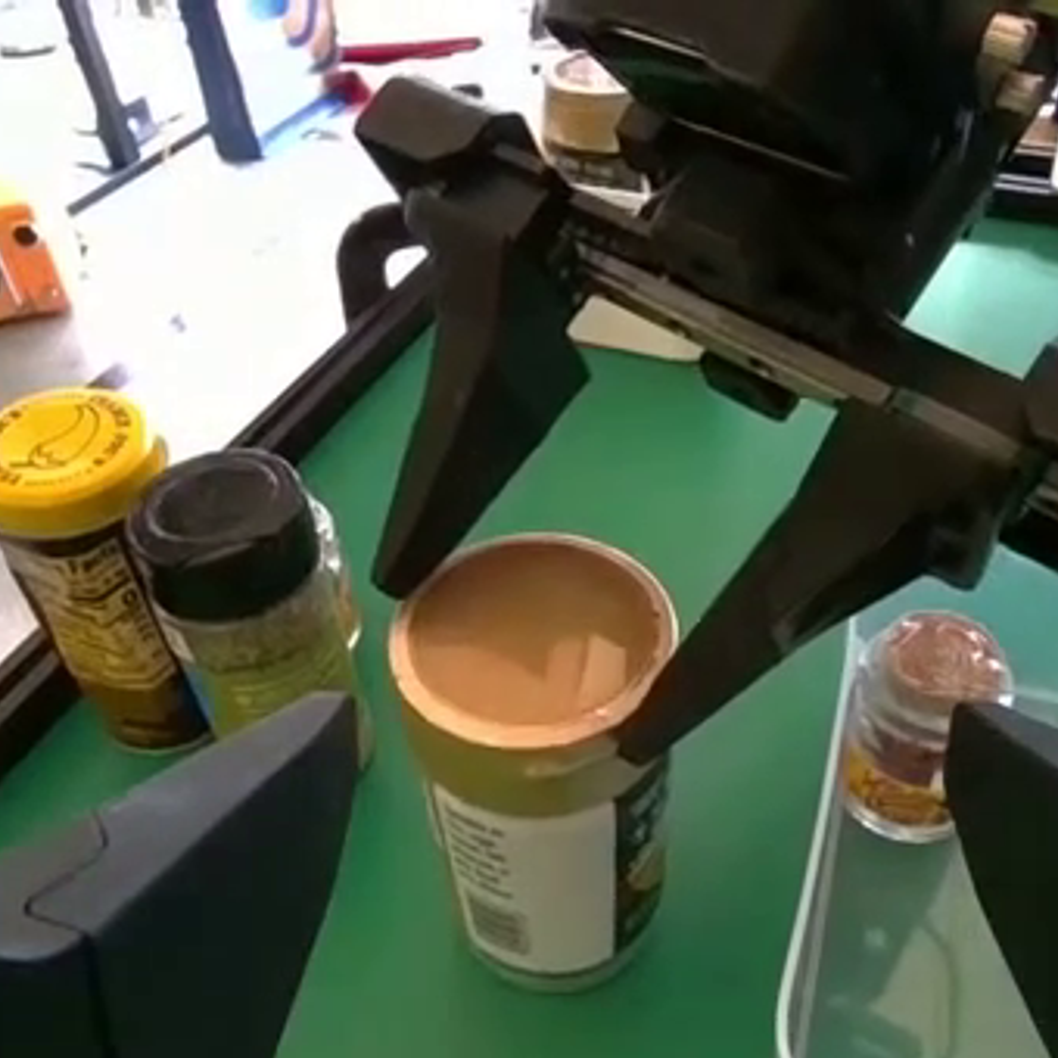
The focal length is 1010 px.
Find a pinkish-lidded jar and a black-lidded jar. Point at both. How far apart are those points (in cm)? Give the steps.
Pinkish-lidded jar: pixel (925, 714), depth ~ 25.6 cm
Black-lidded jar: pixel (244, 592), depth ~ 24.4 cm
Gap across the image ~ 17.2 cm
Depth gap = 25.6 - 24.4 = 1.2 cm
Straight-line distance = sqrt(gap across the image**2 + depth gap**2) = sqrt(17.2**2 + 1.2**2) = 17.2 cm
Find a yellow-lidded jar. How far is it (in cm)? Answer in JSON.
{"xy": [60, 561], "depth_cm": 26.3}
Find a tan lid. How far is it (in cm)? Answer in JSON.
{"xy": [536, 661], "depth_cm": 20.7}
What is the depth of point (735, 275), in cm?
19.3
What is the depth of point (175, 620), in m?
0.249
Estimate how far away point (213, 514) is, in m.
0.244
